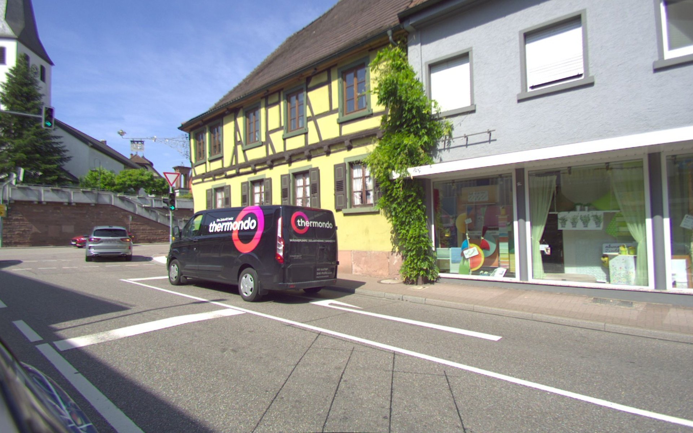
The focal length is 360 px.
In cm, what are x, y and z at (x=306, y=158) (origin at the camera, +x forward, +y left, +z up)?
(1229, 116, 187)

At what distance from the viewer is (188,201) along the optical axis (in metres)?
45.8

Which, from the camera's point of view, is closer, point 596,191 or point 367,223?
point 596,191

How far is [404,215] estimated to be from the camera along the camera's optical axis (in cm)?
894

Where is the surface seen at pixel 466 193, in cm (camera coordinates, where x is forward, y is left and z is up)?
(953, -331, 55)

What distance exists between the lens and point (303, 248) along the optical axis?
21.6 ft

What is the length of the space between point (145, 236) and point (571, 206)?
4157 centimetres

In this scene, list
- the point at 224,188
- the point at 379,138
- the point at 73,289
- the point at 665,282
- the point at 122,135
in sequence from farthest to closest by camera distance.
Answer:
the point at 122,135, the point at 224,188, the point at 379,138, the point at 73,289, the point at 665,282

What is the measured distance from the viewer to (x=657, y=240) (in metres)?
6.45

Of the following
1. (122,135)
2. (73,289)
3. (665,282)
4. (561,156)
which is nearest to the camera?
(665,282)

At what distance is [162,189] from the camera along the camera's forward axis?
54185 mm

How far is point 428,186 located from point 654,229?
4415 millimetres

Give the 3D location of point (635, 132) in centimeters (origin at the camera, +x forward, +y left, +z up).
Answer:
(588, -482, 132)

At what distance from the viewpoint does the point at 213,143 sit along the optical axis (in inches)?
646

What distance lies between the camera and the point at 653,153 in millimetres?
6528

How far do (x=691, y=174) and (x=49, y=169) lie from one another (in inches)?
1853

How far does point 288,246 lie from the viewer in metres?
6.46

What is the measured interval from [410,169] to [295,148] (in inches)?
202

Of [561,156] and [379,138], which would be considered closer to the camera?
[561,156]

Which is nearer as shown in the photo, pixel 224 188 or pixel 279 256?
pixel 279 256

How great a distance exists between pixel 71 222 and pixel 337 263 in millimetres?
37285

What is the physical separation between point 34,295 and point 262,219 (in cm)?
507

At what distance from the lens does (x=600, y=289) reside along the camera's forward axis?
691 cm
